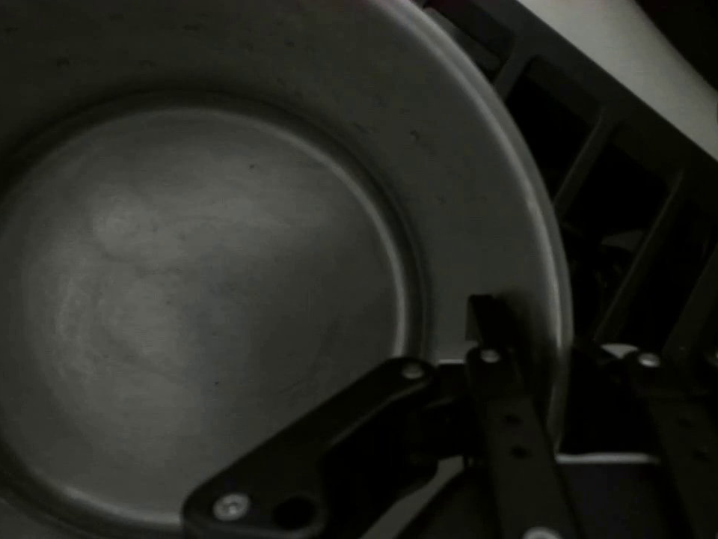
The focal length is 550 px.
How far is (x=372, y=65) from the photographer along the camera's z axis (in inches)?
5.66

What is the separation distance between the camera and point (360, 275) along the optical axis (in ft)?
0.68

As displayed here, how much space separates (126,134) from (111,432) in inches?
4.04

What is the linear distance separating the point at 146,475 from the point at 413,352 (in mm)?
104

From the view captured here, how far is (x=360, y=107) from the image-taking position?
0.17m

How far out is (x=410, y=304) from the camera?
0.683 ft

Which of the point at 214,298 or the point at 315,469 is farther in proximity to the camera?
the point at 214,298

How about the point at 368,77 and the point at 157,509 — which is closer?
the point at 368,77

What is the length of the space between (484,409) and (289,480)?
0.04m

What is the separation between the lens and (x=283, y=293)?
0.20 meters

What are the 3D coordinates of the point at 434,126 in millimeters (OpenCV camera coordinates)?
(21, -39, 148)

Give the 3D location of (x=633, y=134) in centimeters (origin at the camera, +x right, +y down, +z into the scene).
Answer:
(13.0, -6.4, 25.1)

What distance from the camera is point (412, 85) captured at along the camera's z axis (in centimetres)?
14.1

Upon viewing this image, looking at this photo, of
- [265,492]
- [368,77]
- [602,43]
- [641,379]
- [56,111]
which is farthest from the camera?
[602,43]

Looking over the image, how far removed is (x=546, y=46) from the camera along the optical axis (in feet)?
0.79

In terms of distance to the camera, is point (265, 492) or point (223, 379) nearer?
point (265, 492)

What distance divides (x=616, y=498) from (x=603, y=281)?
0.700 ft

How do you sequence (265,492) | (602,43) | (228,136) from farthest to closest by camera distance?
(602,43), (228,136), (265,492)

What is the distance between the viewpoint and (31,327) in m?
0.19

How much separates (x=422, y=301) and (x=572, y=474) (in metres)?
0.12

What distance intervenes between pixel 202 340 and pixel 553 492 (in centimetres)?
15.3

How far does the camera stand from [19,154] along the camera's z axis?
0.594 feet

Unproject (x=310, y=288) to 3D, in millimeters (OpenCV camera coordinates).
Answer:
(-18, 7, 206)
